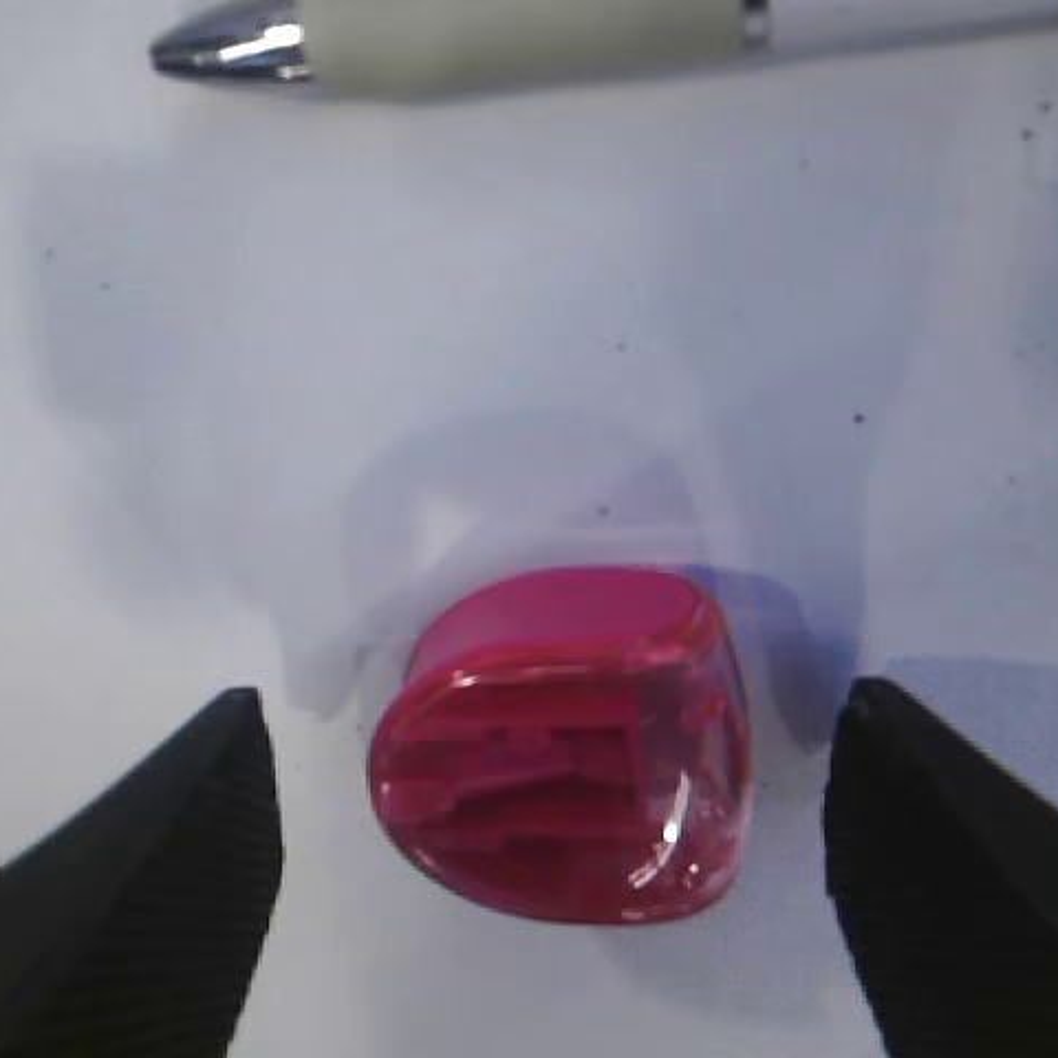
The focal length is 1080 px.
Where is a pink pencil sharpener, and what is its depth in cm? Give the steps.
Location: (563, 743)
Edge pixels: (369, 746), (752, 746)
Span in the image = 752 - 369 = 383 px
True span ≈ 4.1 cm
Distance = focal length × true span / span in the image = 1080 × 4.1 / 383 = 11.6 cm
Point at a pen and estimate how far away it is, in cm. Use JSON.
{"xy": [510, 36], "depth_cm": 9.5}
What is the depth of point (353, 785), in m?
0.140
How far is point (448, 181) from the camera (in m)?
0.109
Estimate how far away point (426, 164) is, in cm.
10.8
